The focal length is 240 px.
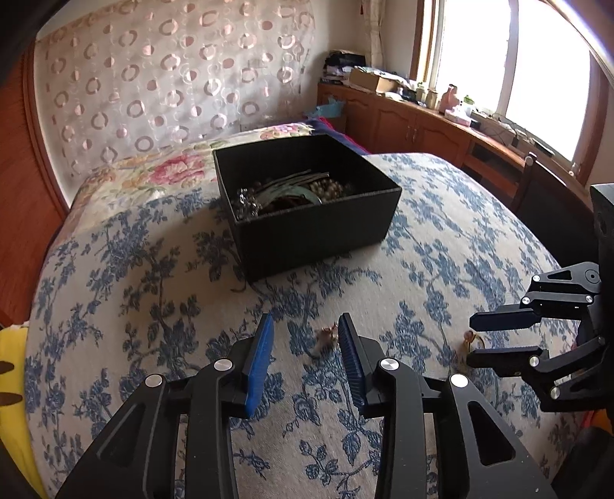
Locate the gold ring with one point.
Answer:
(471, 337)

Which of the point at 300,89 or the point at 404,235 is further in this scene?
the point at 300,89

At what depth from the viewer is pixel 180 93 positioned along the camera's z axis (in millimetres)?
1285

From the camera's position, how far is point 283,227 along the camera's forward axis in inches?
5.70

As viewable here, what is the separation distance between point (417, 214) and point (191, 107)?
1.96 meters

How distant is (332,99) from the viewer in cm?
168.6

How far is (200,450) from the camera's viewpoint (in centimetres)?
4.0

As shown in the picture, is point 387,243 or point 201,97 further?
point 201,97

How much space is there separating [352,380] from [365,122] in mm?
1860

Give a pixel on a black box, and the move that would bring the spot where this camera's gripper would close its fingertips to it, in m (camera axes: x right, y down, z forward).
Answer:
(307, 207), offset (0.001, -0.067, 0.011)

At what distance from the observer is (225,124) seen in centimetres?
167.8

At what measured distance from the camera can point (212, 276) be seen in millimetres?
173

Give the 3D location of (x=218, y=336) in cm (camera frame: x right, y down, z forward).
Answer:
(-5.8, 4.9, 14.2)

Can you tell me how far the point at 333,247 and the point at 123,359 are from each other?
182 millimetres

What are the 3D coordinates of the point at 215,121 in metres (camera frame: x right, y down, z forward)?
(-0.763, -1.164, 1.612)

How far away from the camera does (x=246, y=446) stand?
0.10 metres

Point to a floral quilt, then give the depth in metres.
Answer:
(154, 169), 0.903 metres

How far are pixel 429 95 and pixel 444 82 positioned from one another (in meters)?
0.35

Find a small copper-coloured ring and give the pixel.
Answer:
(327, 338)

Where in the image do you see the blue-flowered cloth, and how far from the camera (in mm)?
(441, 246), 211 mm

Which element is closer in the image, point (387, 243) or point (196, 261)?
point (196, 261)

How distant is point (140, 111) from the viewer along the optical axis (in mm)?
1196
